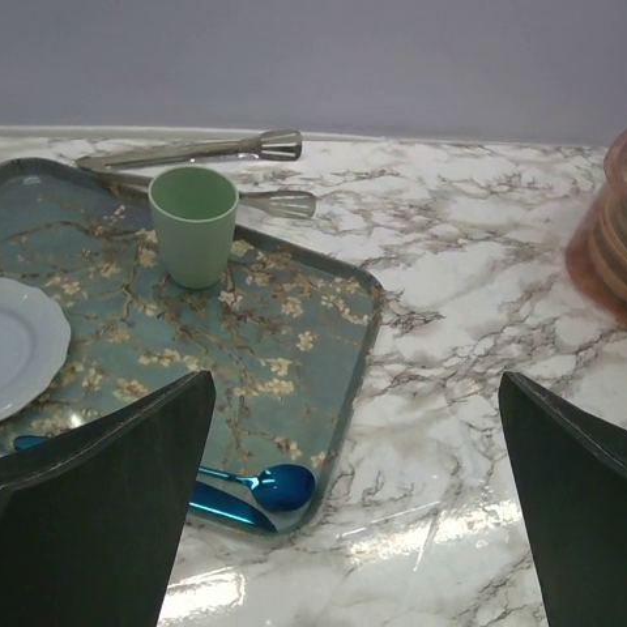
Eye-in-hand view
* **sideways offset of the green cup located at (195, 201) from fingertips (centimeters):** left: 17.1
